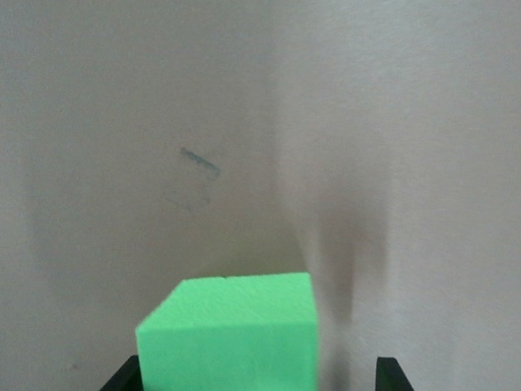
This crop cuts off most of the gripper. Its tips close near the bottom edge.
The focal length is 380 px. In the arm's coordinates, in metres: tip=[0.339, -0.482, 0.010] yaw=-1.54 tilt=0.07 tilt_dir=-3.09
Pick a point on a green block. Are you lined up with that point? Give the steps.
Green block: pixel (230, 372)
Going straight down, the gripper lands at: (263, 379)
Offset right in the image ≈ -0.007 m
Offset up in the image ≈ 0.023 m
Image right, in the arm's axes = (cos(yaw), sin(yaw)) = (cos(-1.54), sin(-1.54)) = (0.031, -1.000)
Image up, in the arm's axes = (-sin(yaw), cos(yaw)) = (1.000, 0.031)
Move = offset right × image right + offset up × image up = -0.007 × (0.031, -1.000) + 0.023 × (1.000, 0.031) = (0.023, 0.008) m
Target = tip + move = (0.339, -0.482) + (0.023, 0.008) = (0.362, -0.474) m
Distance to move = √(0.023² + 0.008²) = 0.024 m
Lined up (within 0.02 m)? 0.024 ≥ 0.02, so no
